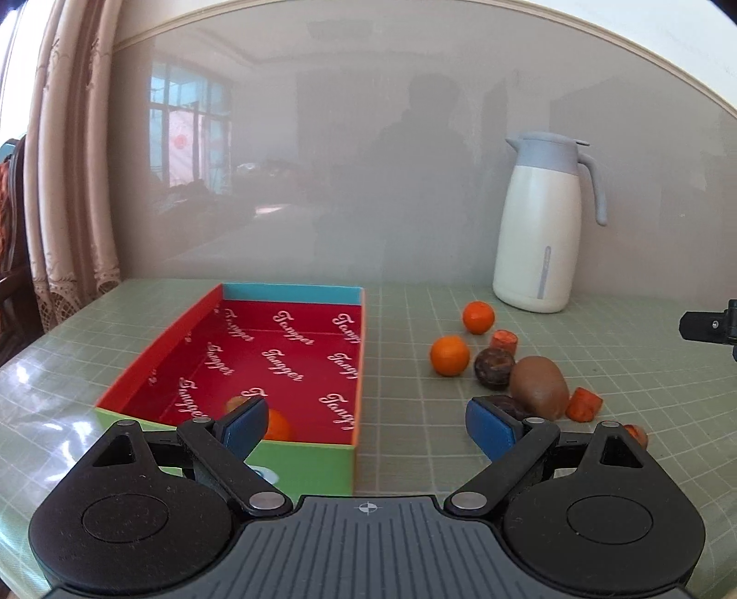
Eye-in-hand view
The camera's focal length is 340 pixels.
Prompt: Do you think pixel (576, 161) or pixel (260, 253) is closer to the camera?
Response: pixel (576, 161)

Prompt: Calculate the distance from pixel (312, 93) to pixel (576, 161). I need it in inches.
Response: 17.0

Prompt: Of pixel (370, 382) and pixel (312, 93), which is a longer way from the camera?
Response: pixel (312, 93)

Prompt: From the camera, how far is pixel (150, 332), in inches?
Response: 14.7

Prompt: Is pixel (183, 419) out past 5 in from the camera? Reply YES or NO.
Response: YES

